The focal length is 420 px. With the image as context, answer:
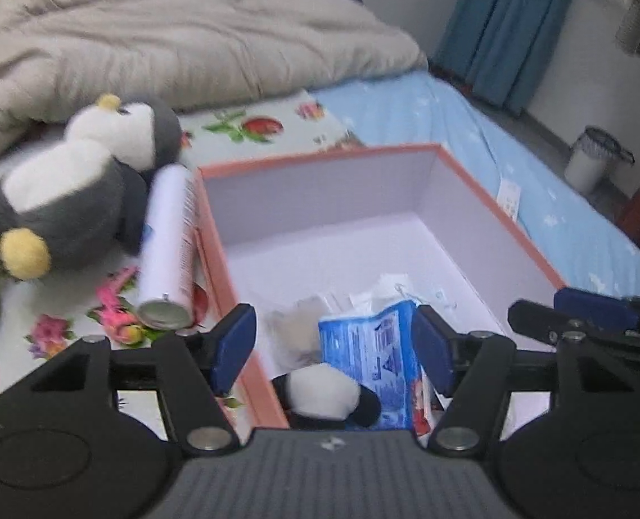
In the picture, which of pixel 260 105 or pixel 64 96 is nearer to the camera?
pixel 64 96

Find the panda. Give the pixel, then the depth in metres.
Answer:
(328, 395), 0.318 metres

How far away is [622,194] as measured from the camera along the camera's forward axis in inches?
71.13

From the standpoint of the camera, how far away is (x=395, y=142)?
70.8 cm

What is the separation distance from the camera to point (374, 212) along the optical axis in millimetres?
555

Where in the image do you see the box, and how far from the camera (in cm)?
(516, 233), 42.3 cm

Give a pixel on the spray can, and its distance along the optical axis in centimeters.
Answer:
[170, 245], 41.3 centimeters

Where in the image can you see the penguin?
(77, 194)

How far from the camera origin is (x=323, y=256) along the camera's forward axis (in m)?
0.508

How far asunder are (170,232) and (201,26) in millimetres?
461

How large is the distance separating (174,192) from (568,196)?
70.8 cm

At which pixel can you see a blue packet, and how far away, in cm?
(381, 358), 36.8 cm

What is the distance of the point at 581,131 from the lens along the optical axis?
6.288 ft

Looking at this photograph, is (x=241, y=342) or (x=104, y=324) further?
(x=104, y=324)

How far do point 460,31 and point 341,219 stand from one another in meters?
2.187

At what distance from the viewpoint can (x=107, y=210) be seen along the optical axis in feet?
1.275

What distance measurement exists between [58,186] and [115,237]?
112mm

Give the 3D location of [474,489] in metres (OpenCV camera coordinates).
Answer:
(0.021, 0.033, 0.050)

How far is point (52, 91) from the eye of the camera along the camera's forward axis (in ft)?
1.578

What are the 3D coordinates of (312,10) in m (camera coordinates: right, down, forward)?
(-0.021, -0.601, 0.896)

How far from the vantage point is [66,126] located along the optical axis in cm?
55.9

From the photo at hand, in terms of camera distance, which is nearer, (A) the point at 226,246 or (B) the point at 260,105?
(A) the point at 226,246
